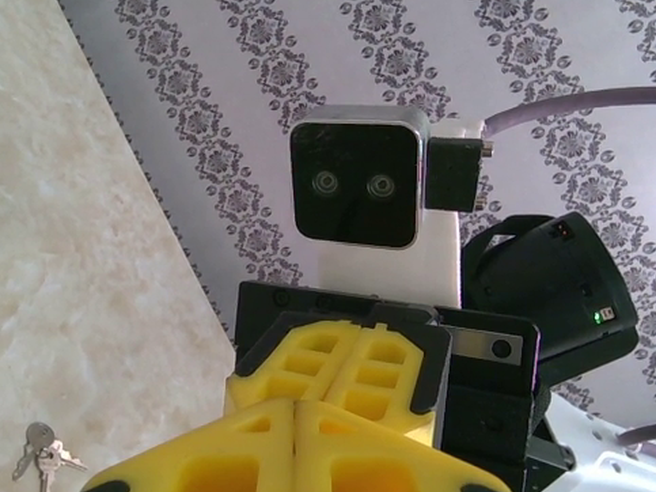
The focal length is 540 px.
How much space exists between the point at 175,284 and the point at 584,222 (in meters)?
0.484

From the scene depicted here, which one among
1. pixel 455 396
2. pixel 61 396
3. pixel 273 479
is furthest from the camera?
pixel 61 396

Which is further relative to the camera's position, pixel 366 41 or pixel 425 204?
pixel 366 41

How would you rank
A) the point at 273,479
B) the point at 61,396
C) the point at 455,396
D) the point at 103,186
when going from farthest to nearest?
1. the point at 103,186
2. the point at 61,396
3. the point at 455,396
4. the point at 273,479

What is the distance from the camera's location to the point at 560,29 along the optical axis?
61.4cm

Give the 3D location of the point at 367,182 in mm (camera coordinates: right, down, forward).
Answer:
(12, -20, 169)

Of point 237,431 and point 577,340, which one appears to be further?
point 577,340

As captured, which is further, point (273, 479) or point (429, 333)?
point (429, 333)

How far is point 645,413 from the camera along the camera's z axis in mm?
690

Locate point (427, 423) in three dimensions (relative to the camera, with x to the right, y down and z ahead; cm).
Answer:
(2.2, 3.9, 12.0)

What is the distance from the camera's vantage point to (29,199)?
45.7 cm

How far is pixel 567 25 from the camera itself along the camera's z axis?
0.612 m

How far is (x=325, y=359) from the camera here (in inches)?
5.64

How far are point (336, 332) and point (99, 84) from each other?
622mm

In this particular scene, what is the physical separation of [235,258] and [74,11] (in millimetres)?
411

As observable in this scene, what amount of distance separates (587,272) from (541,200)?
0.457m

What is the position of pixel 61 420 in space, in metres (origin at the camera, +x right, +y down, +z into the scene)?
(-0.202, 0.133, 0.394)

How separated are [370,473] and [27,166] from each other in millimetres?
499

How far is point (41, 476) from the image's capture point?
35.8cm

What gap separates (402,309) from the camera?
0.170 metres

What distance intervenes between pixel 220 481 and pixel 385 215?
0.368ft

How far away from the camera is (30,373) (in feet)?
1.260

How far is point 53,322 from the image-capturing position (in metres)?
0.425
